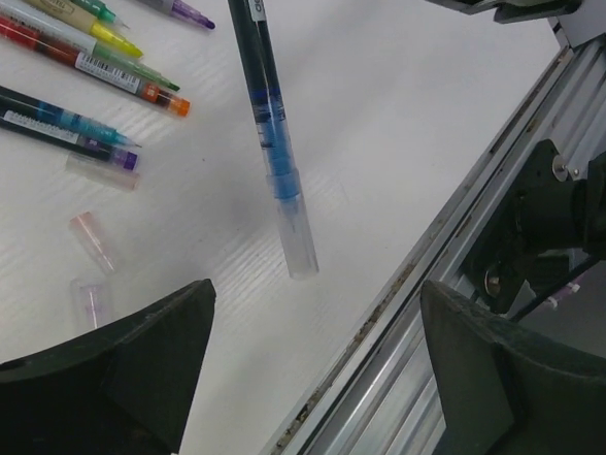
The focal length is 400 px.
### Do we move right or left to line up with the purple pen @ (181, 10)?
The purple pen @ (181, 10)? left.

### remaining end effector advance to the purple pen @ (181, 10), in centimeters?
Something like 17.1 cm.

